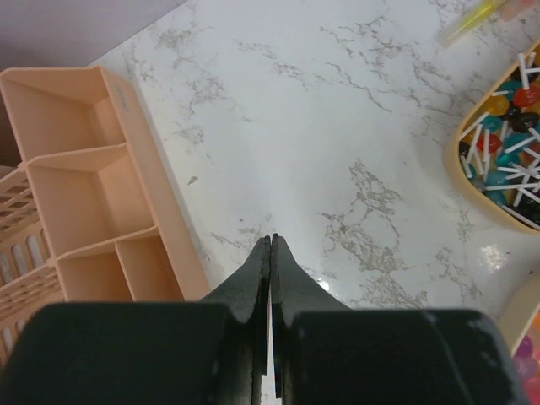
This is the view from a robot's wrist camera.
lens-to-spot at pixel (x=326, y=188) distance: 11.0 inches
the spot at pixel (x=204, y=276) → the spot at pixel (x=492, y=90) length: 10.4 inches
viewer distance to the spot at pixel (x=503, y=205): 9.0 inches
